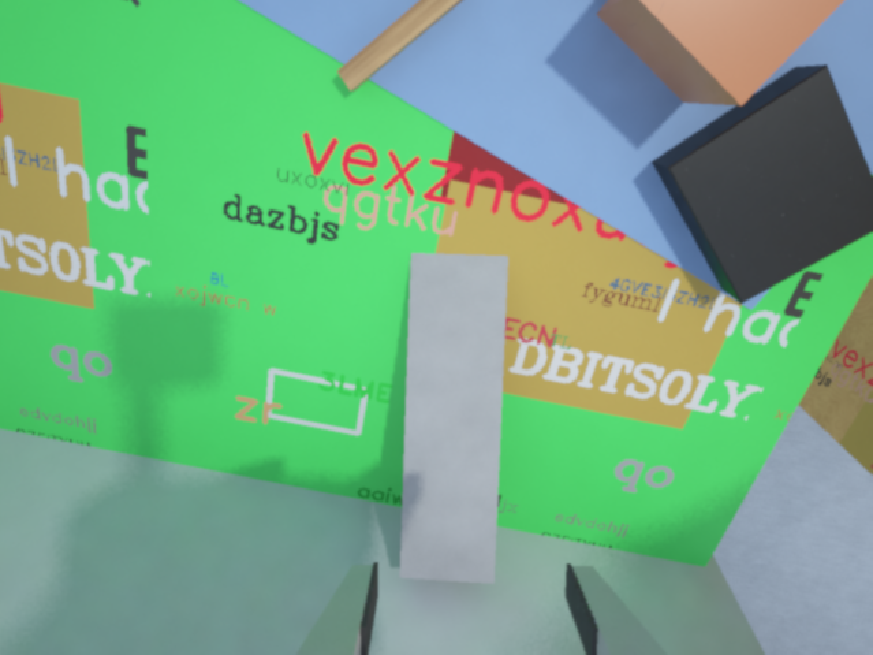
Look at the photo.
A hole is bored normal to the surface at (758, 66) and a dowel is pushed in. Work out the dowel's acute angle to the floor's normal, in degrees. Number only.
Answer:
0
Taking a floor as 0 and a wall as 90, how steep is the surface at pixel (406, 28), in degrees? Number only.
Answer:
0
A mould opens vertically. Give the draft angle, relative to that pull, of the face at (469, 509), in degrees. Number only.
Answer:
69
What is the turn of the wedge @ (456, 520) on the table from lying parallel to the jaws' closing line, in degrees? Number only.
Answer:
89
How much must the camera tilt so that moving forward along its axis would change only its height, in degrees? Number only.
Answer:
24
